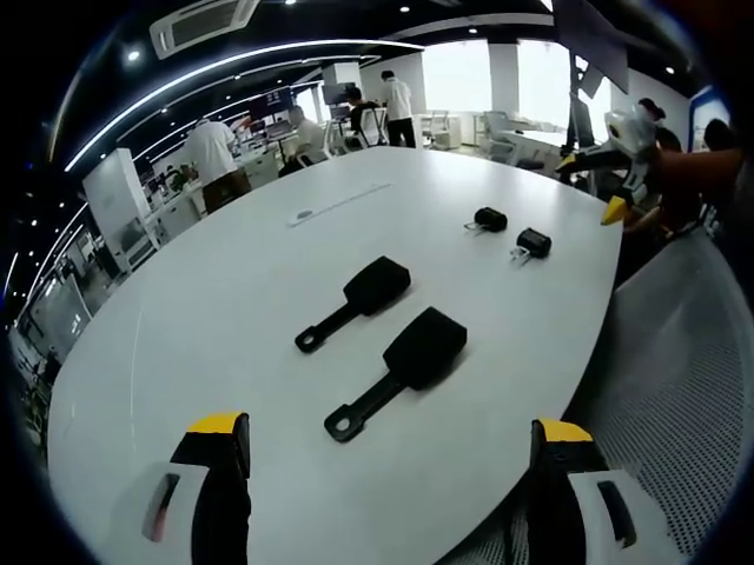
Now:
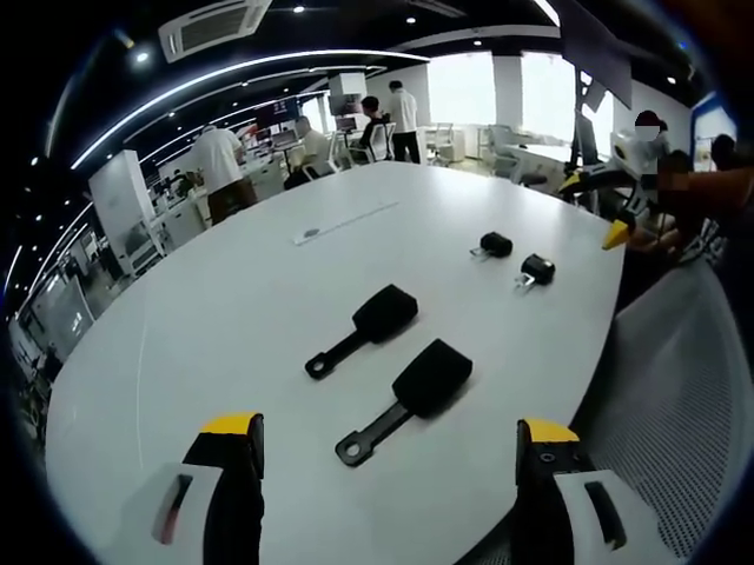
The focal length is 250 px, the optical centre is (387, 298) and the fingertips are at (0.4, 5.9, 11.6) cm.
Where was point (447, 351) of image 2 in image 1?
[440, 319]
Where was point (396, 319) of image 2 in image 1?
[388, 291]
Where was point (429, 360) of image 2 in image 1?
[422, 329]
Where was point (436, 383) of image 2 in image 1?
[430, 353]
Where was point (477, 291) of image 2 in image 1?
[472, 263]
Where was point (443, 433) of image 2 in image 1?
[438, 405]
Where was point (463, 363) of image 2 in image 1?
[457, 331]
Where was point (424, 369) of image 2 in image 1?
[416, 338]
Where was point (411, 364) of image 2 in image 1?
[403, 333]
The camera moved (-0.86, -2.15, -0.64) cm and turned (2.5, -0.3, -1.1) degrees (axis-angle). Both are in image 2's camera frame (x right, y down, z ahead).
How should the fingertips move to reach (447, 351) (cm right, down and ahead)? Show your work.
Same point in image 1: (440, 319)
Lens distortion: too large to triangulate
Depth ≈ 24.0 cm
Right of the camera ≈ 6.0 cm
Down from the camera ≈ 5.3 cm
Offset = (right, down, depth) - fingertips = (6.0, 5.3, 24.0) - (0.4, 5.9, 11.6) = (5.6, -0.6, 12.4) cm
Between the fingers? no
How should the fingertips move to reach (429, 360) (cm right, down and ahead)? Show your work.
Same point in image 1: (422, 329)
Lens distortion: too large to triangulate
Depth ≈ 23.5 cm
Right of the camera ≈ 4.1 cm
Down from the camera ≈ 6.0 cm
Offset = (right, down, depth) - fingertips = (4.1, 6.0, 23.5) - (0.4, 5.9, 11.6) = (3.7, 0.1, 11.9) cm
Between the fingers? no
